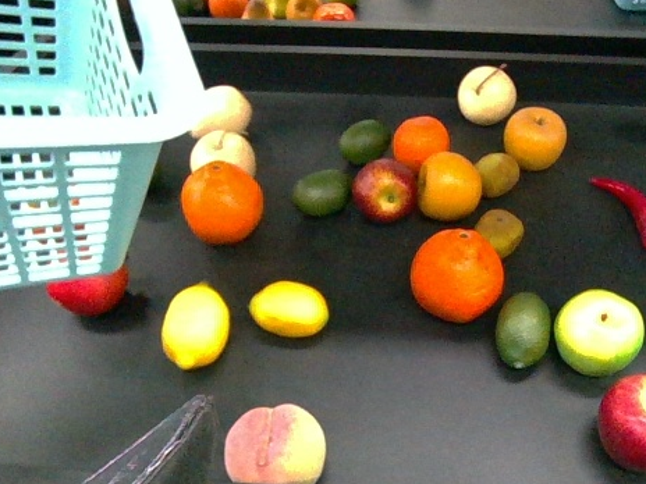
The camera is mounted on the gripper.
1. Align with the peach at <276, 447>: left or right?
left
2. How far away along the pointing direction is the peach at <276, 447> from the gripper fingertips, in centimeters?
24.6 cm
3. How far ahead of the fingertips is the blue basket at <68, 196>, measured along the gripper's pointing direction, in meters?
0.227 m
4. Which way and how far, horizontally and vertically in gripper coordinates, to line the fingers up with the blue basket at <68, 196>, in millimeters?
left by 196 mm and down by 41 mm
